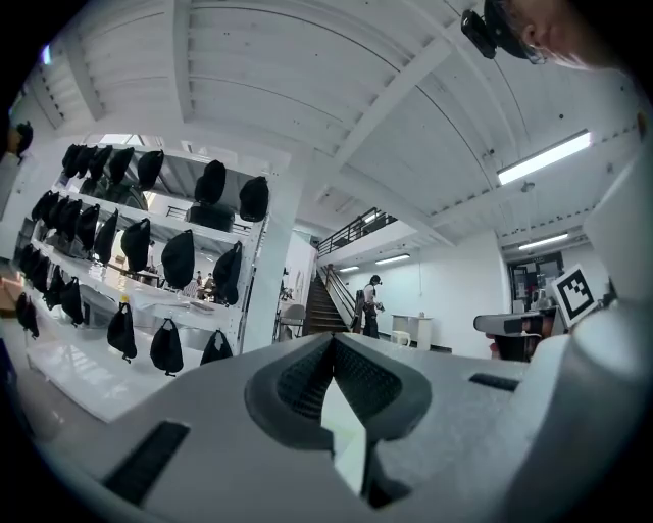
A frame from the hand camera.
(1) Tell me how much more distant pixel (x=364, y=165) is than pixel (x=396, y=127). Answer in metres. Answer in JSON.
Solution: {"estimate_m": 0.57}
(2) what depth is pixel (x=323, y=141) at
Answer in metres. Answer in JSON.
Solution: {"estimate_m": 1.49}
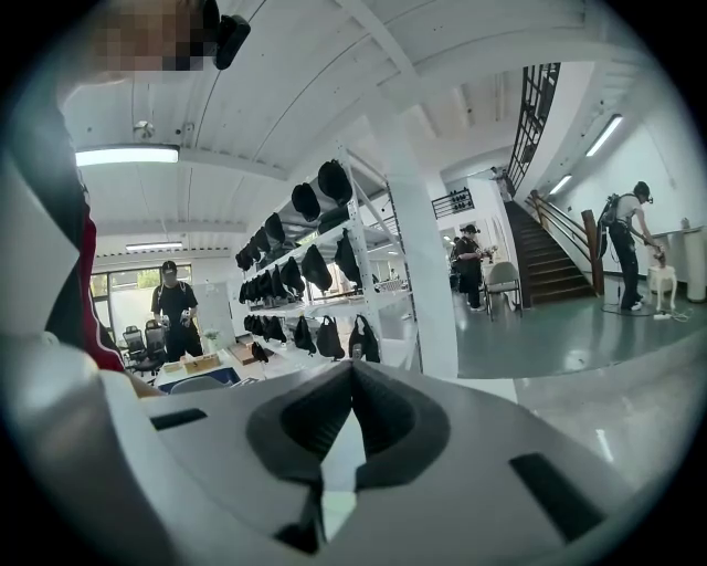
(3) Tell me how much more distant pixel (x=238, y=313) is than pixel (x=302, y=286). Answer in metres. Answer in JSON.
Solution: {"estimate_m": 3.08}
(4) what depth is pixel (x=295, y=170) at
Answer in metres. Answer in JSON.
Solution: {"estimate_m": 1.84}
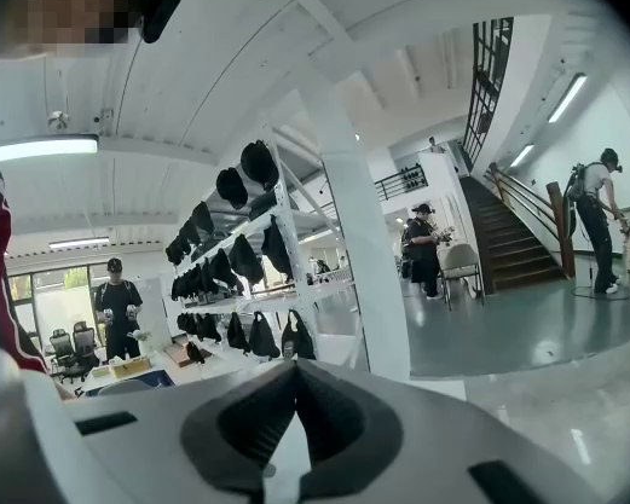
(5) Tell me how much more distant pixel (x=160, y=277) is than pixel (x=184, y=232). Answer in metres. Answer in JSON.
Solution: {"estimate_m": 2.26}
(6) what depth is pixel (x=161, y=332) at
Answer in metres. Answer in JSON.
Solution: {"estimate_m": 3.25}
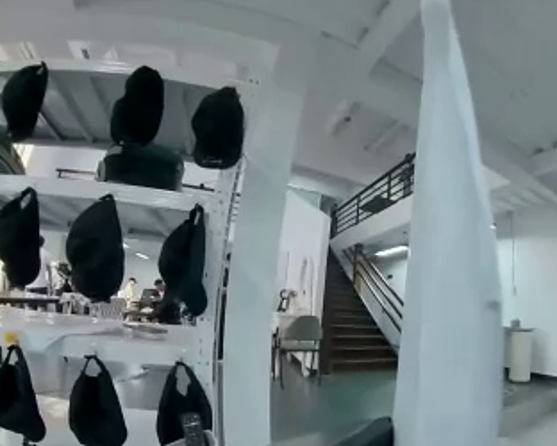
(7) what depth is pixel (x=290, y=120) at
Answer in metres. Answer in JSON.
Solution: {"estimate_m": 1.50}
